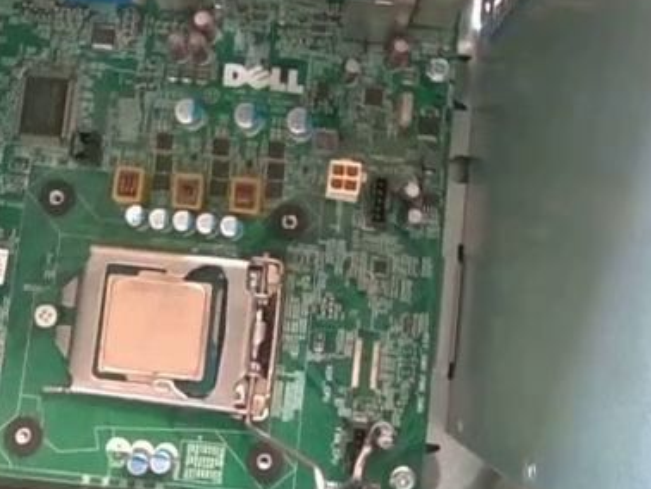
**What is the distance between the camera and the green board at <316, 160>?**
Close to 222 mm.

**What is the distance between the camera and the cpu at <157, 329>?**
Close to 208 mm.

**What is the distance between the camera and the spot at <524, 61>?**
Close to 191 mm.

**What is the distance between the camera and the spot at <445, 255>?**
Close to 228 mm.

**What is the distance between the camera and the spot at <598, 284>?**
Close to 129 mm.

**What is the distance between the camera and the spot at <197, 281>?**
Close to 210 mm.

